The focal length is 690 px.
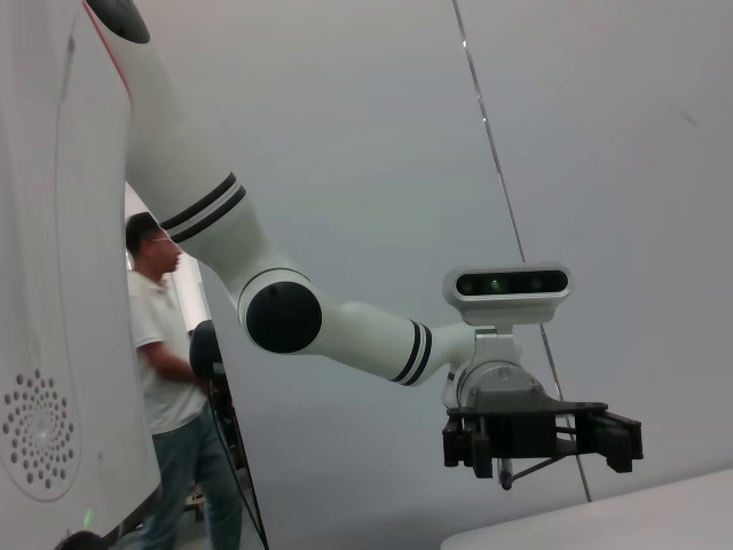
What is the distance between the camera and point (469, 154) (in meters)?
0.856

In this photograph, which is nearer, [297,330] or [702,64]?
[297,330]

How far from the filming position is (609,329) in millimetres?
858

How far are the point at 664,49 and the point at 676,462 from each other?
50.3cm

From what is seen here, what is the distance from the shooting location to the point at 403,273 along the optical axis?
86.0 centimetres

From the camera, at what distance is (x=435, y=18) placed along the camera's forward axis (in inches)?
33.64

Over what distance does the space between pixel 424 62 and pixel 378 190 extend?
0.166m

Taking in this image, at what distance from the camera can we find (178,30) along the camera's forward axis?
2.837 feet

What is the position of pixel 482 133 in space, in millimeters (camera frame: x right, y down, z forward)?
(134, -176, 856)

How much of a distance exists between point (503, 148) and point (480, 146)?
0.028 meters

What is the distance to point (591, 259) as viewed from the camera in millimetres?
856

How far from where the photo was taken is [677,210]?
2.793 ft

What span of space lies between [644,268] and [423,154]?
0.305m

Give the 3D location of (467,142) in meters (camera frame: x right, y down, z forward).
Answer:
(0.116, -0.165, 0.856)

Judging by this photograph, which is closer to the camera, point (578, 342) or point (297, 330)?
point (297, 330)

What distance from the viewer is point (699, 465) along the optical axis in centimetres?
85.8

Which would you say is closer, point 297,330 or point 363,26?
point 297,330

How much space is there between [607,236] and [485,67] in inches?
10.10

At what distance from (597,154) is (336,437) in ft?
1.568

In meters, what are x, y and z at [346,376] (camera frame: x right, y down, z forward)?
(-0.035, 0.126, 0.878)

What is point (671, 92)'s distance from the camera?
848mm
